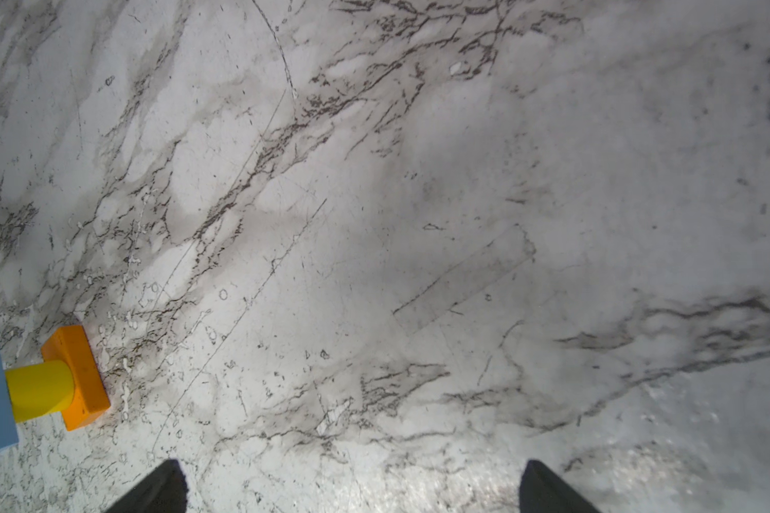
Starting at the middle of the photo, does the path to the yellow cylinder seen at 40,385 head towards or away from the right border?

away from

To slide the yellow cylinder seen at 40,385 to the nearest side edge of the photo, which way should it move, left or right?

left

